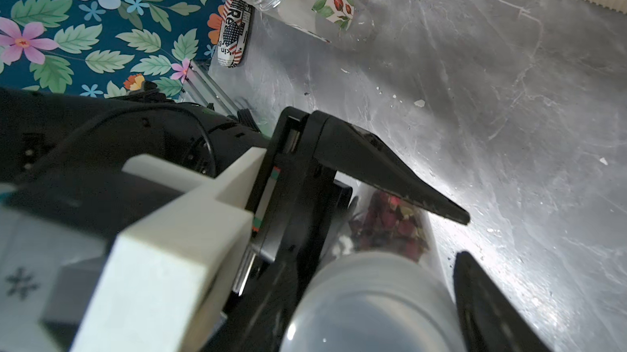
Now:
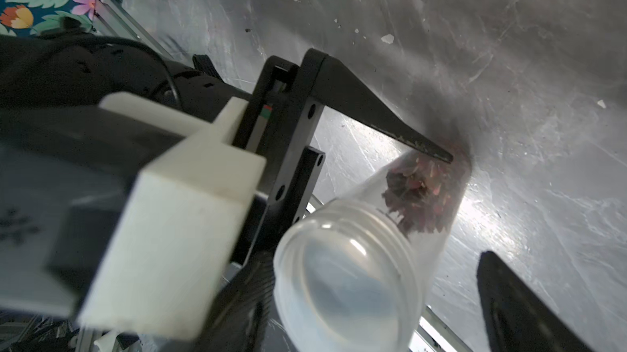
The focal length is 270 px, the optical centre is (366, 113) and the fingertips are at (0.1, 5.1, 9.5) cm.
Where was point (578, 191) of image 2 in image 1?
[592, 239]
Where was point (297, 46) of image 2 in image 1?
[345, 107]
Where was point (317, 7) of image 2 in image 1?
[363, 78]
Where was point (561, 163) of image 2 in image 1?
[573, 213]
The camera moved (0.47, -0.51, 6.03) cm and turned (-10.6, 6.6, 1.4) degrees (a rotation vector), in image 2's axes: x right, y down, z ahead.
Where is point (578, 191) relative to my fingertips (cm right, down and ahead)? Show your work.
Match in image 1: (592, 239)
Lens distortion: small
Corrected for the turn = (592, 239) rotated by (10.6, -6.6, -1.4) degrees = (534, 171)
Parallax in x = 534 − 578 = -44 px
Pixels from centre = 534 − 366 = 168 px
Depth = (focal length × move right − pixels from centre × move ahead) ÷ parallax = (270 × 0.47 − 168 × 6.03) ÷ (-44) = (126.9 − 1013.04) ÷ (-44) = -886.14 ÷ (-44) = 20.1 cm
Right of the camera ≈ 15.7 cm
Down from the camera ≈ 5.4 cm
Offset = (right, down, depth) − fingertips = (15.7, 5.4, 20.1) − (0.1, 5.1, 9.5) = (15.6, 0.3, 10.6) cm
Between the fingers? no
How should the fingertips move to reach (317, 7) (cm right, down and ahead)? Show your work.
Match in image 1: (363, 78)
Lens distortion: small, but non-square pixels can throw off triangulation
Depth by eye ≈ 29.7 cm
Right of the camera ≈ -5.5 cm
Down from the camera ≈ -10.9 cm
Offset = (right, down, depth) − fingertips = (-5.5, -10.9, 29.7) − (0.1, 5.1, 9.5) = (-5.6, -16.0, 20.2) cm
Between the fingers? no
